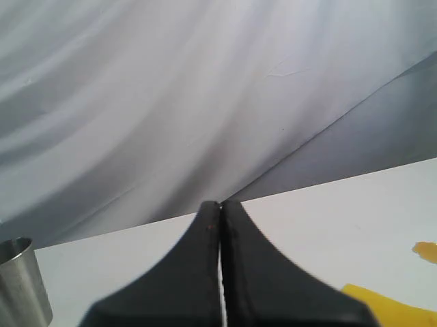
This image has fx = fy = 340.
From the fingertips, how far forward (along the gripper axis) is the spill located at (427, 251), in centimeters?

That'd be 18.0 centimeters.

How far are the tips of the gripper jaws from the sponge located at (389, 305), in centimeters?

That's about 23.3 centimeters.

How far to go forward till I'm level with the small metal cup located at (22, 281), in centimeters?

15.9 centimeters more.

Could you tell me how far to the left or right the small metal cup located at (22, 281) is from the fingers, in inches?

Should be 7.4 inches left.

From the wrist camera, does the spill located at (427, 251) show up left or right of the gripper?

Looks like right.

